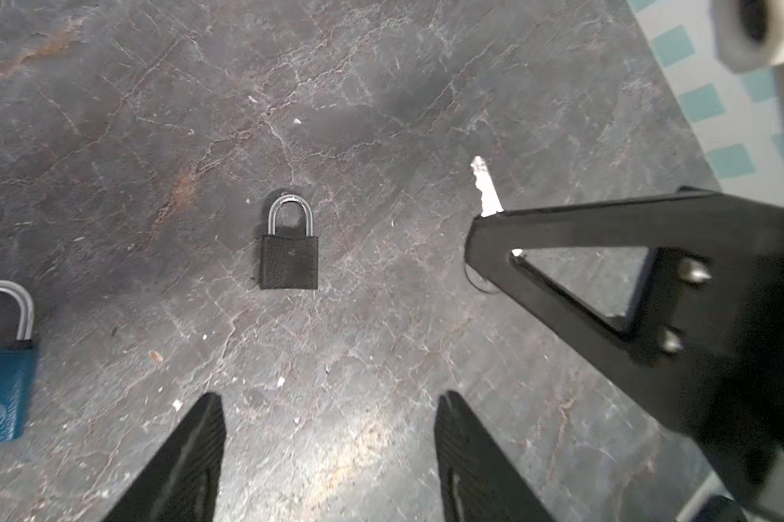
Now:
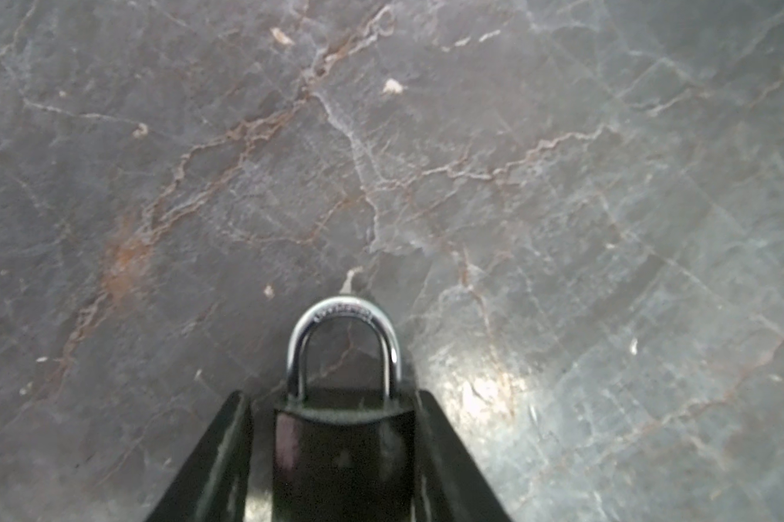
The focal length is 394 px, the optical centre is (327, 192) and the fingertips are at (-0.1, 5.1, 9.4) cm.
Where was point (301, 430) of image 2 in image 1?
[275, 241]
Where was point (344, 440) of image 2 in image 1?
[293, 245]
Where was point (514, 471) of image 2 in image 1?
[351, 275]
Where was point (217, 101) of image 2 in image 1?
[225, 122]
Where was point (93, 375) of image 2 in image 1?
[166, 238]
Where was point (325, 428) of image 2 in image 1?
[285, 240]
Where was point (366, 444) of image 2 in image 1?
[301, 246]
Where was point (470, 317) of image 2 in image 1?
[331, 211]
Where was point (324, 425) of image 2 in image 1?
[285, 238]
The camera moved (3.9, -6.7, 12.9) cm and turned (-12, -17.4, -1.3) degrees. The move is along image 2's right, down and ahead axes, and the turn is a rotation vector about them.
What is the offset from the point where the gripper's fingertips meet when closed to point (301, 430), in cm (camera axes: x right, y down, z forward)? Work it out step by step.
Match in image 1: (275, 241)
Lens distortion: small
Corrected for the turn = (275, 241) rotated by (12, 17.4, 1.3) degrees = (396, 158)
Parallax in y = 158 − 430 = -272 px
Pixels from centre = 158 − 192 = -34 px
Depth = (focal length × move down − pixels from centre × move ahead) / parallax = (394 × (-6.7) − (-34) × 12.9) / (-272) = (-2639.8 − (-438.6)) / (-272) = -2201.2 / (-272) = 8.1 cm
Right of the camera ≈ -0.5 cm
Down from the camera ≈ 4.6 cm
Offset = (right, down, depth) − fingertips = (-0.5, 4.6, 8.1) − (-0.1, 5.1, 9.4) = (-0.4, -0.5, -1.3) cm
Between the fingers? maybe
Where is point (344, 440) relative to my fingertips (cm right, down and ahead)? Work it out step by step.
Match in image 1: (293, 245)
Lens distortion: small
Corrected for the turn = (293, 245) rotated by (12, 17.4, 1.3) degrees = (414, 162)
Parallax in y = 162 − 440 = -278 px
Pixels from centre = 162 − 192 = -30 px
Depth = (focal length × move down − pixels from centre × move ahead) / parallax = (394 × (-6.7) − (-30) × 12.9) / (-278) = (-2639.8 − (-387)) / (-278) = -2252.8 / (-278) = 8.1 cm
Right of the camera ≈ 0.4 cm
Down from the camera ≈ 4.8 cm
Offset = (right, down, depth) − fingertips = (0.4, 4.8, 8.1) − (-0.1, 5.1, 9.4) = (0.5, -0.3, -1.3) cm
Between the fingers? yes
